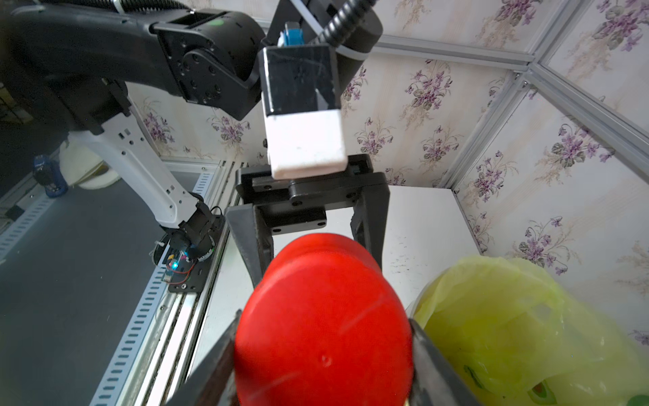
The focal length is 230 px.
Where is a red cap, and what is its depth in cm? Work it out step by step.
Pixel: (323, 343)
Edges: (240, 319), (407, 319)
Size in the image = 407 − 240 = 167 px
True size ≈ 5.2 cm
Depth = focal length × true size / size in the image = 230 × 5.2 / 167 = 7.2 cm
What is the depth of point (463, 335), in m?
0.37
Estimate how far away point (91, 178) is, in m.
0.64
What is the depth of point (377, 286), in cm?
7.2
